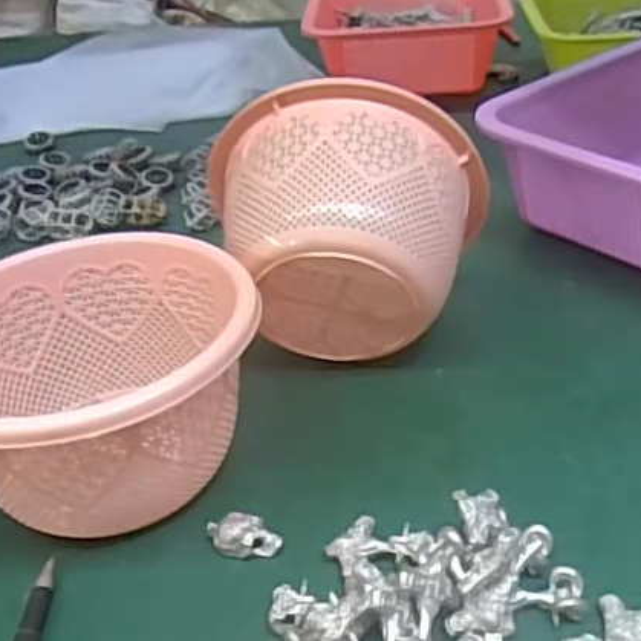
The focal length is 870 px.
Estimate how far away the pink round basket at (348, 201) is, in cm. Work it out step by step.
Edges: (344, 77), (344, 362)
Actual size ≈ 14.7 cm
Size in pixels = 362 - 77 = 285 px
Depth = focal length × actual size / size in pixels = 870 × 14.7 / 285 = 44.9 cm
